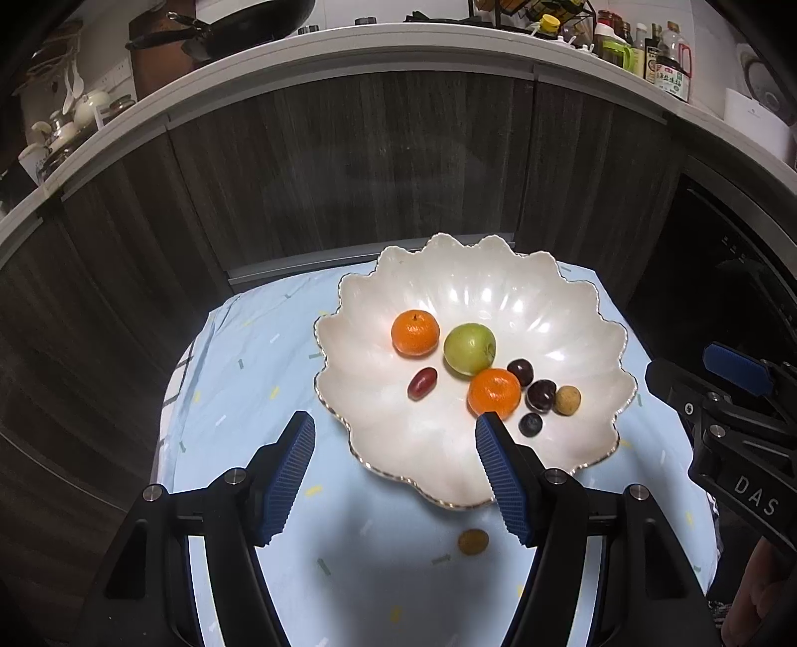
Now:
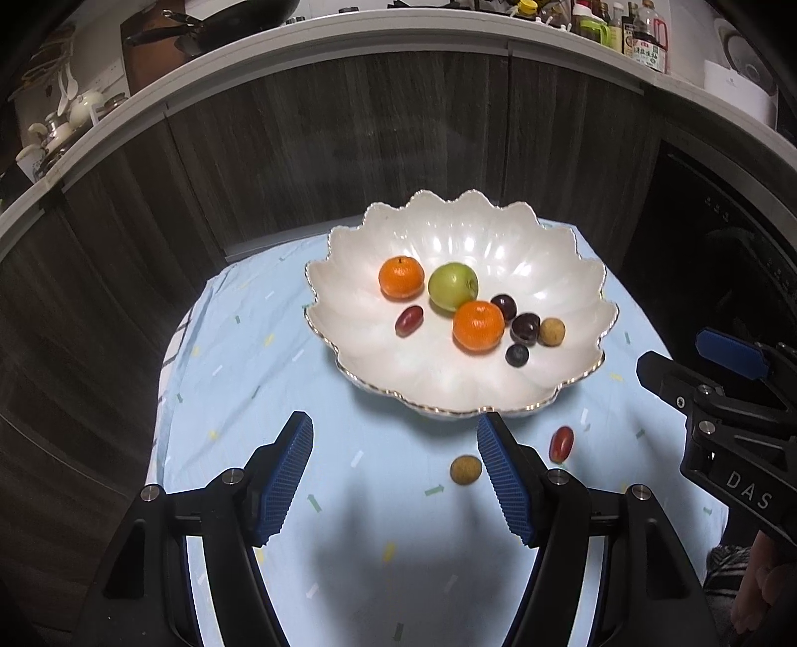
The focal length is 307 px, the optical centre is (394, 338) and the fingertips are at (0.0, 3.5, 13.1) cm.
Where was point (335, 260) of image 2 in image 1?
[345, 312]
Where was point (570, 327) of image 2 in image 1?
[586, 396]
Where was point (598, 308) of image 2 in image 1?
[616, 381]
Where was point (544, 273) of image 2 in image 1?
[563, 331]
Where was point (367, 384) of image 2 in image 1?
[380, 471]
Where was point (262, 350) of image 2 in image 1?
[267, 403]
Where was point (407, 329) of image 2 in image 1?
[420, 393]
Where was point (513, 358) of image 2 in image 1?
[526, 428]
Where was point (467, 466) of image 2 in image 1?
[475, 540]
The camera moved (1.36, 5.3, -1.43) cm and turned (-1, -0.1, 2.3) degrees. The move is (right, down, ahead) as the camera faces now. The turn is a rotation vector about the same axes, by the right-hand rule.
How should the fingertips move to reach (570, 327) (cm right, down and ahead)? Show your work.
Same point in image 1: (586, 396)
Lens distortion: too large to triangulate
Estimated depth ≈ 26.0 cm
Right of the camera ≈ 17.0 cm
Down from the camera ≈ -1.0 cm
Offset = (right, down, depth) - fingertips = (17.0, -1.0, 26.0) - (0.0, 3.5, 13.1) = (17.0, -4.5, 12.9) cm
Between the fingers? no
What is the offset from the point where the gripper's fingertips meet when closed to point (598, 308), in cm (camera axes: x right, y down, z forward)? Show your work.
Same point in image 1: (616, 381)
Lens distortion: too large to triangulate
Estimated depth ≈ 23.3 cm
Right of the camera ≈ 18.6 cm
Down from the camera ≈ -2.7 cm
Offset = (right, down, depth) - fingertips = (18.6, -2.7, 23.3) - (0.0, 3.5, 13.1) = (18.6, -6.2, 10.2) cm
Between the fingers? no
